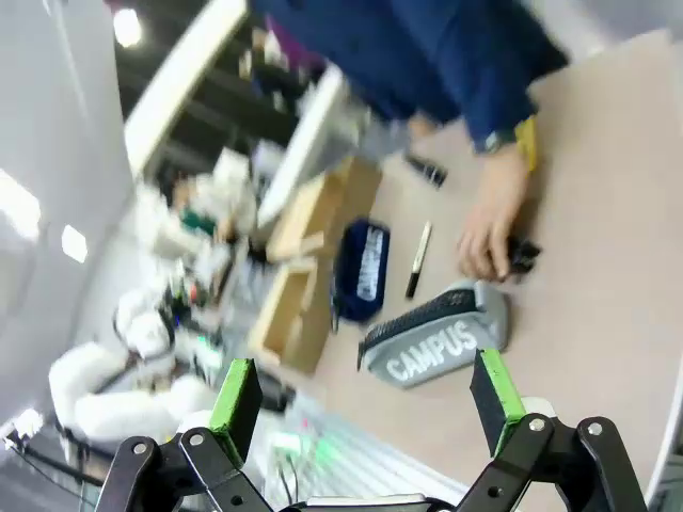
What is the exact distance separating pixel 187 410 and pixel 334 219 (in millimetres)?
610

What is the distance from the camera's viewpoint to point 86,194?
3.609 metres

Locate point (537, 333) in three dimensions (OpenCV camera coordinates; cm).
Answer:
(21.5, 7.7, 38.8)

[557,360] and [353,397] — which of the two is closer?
[557,360]

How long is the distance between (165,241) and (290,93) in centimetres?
286.7

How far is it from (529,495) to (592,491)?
0.309 metres

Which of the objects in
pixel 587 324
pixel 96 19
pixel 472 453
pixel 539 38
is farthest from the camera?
pixel 96 19

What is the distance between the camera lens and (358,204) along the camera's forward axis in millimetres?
917

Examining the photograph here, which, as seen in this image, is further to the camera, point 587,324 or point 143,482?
point 587,324

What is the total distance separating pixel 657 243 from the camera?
289 mm

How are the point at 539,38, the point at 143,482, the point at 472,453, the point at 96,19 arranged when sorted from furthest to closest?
1. the point at 96,19
2. the point at 539,38
3. the point at 472,453
4. the point at 143,482

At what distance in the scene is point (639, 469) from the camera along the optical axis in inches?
8.65

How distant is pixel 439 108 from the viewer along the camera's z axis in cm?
76.2

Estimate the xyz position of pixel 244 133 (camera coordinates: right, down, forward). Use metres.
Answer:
(-1.445, -1.930, 5.491)

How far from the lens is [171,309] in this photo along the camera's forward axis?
1134 millimetres

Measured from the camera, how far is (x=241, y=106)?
208.40 inches

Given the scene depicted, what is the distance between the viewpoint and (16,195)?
211.7cm

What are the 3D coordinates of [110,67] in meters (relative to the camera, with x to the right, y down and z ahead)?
(-2.039, -1.723, 2.707)

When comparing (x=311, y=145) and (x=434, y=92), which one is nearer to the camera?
(x=434, y=92)

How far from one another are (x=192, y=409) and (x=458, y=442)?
0.731 meters

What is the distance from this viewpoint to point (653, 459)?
0.701ft

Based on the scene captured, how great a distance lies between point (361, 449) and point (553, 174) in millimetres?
682

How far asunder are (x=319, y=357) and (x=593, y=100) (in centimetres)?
72.1
